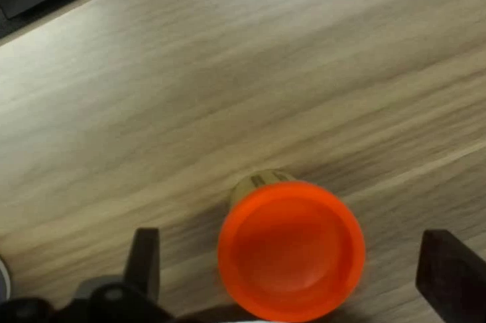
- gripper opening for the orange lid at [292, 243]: 5.0 cm.
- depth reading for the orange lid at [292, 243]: 17.1 cm.
